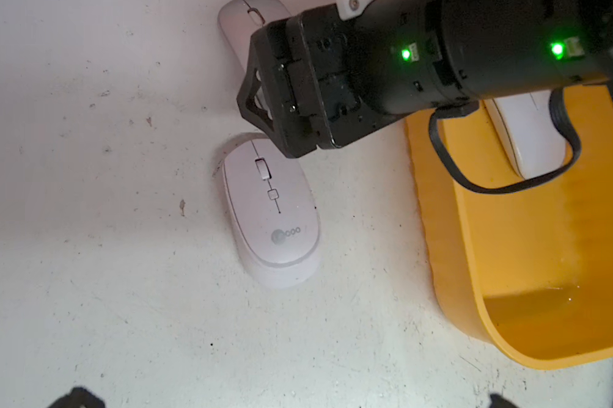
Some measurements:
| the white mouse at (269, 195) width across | 5.7 cm |
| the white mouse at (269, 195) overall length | 9.9 cm |
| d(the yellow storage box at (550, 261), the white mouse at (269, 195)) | 24.7 cm |
